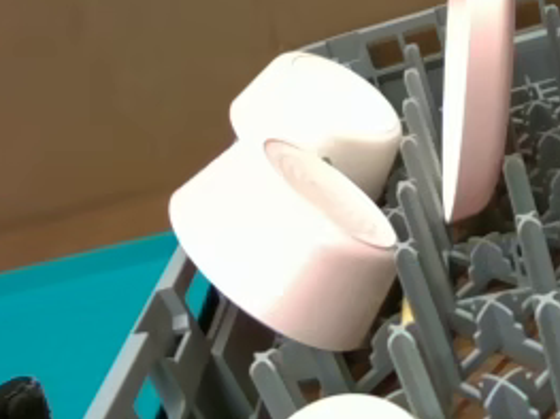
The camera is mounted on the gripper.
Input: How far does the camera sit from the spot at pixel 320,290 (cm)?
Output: It's about 29.7 centimetres away.
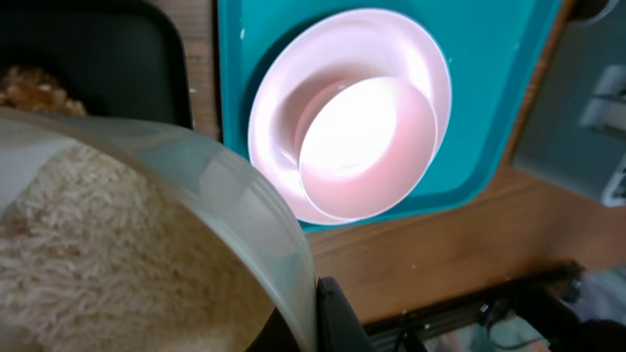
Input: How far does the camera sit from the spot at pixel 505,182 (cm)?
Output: It's about 41.3 centimetres away.
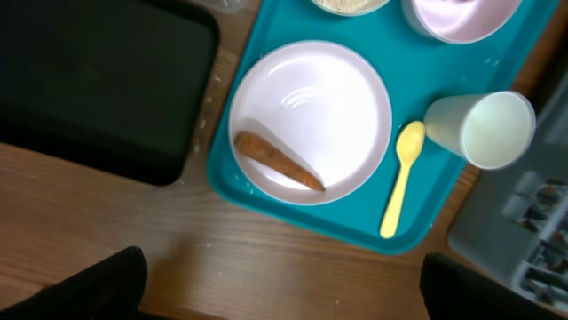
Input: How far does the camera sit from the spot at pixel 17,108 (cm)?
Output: It's about 31.3 centimetres away.
